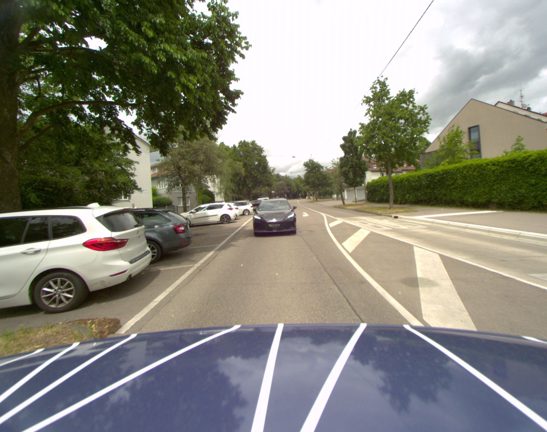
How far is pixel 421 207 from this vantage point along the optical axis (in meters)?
19.6

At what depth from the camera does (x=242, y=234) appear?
1180cm

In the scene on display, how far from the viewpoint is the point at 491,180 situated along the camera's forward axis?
43.5ft

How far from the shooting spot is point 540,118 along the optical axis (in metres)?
28.3

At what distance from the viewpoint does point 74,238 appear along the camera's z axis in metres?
4.06

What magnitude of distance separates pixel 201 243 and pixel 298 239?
391 cm

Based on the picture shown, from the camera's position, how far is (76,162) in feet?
59.9

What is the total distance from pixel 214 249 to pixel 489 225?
10585 mm

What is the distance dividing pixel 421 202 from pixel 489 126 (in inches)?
655

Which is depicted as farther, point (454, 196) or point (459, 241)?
point (454, 196)

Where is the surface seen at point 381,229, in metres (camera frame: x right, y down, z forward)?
(4.88, 0.59, 10.85)

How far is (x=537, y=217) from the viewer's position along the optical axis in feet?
33.7

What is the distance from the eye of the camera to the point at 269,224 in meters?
9.61

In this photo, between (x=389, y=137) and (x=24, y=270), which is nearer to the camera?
(x=24, y=270)

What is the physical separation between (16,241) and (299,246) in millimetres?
6500

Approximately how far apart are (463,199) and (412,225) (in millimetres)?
7154

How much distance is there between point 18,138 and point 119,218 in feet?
20.1

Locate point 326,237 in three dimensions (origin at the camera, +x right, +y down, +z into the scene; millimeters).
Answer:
(2089, 825, 9518)

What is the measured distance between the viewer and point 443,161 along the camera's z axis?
76.6 feet

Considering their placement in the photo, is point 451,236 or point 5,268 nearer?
point 5,268

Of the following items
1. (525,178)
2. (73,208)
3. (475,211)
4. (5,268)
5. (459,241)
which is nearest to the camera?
(5,268)

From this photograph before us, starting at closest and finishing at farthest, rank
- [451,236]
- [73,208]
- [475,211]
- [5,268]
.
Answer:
[5,268]
[451,236]
[475,211]
[73,208]

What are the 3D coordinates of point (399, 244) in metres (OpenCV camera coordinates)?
(3.99, 0.88, 7.63)
